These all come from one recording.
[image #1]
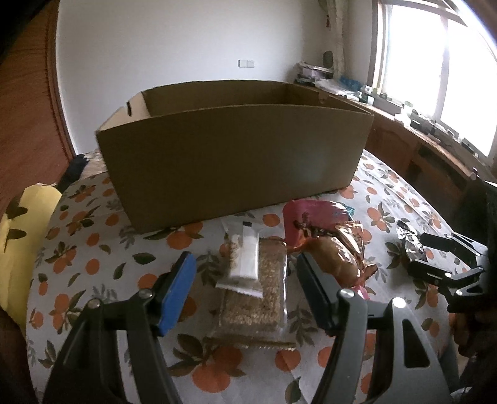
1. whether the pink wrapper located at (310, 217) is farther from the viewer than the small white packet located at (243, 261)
yes
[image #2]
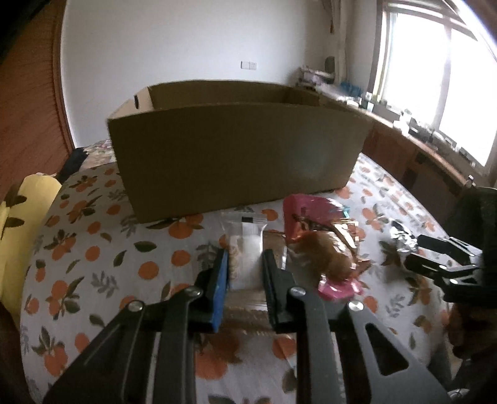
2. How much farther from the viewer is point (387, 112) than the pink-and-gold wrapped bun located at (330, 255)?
It's 43.3 inches deeper.
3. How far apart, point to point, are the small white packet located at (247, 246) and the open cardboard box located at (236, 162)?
Around 3.6 inches.
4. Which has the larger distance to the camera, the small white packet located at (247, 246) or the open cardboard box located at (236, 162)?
The open cardboard box lies farther out.
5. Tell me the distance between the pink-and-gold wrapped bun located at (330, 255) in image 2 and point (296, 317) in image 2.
Roughly 3.8 inches in a straight line.
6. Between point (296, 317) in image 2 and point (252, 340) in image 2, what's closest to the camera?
I'd say point (296, 317) in image 2.
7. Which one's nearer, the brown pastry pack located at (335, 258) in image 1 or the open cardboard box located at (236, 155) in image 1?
The brown pastry pack is closer.
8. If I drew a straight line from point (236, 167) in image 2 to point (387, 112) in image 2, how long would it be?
Just about 73.7 inches.
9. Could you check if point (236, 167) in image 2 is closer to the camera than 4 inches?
no
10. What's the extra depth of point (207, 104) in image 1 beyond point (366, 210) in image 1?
3.7 inches.
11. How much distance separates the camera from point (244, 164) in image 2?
Depth: 7.5 inches.
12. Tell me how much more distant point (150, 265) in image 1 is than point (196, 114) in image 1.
by 1.5 inches
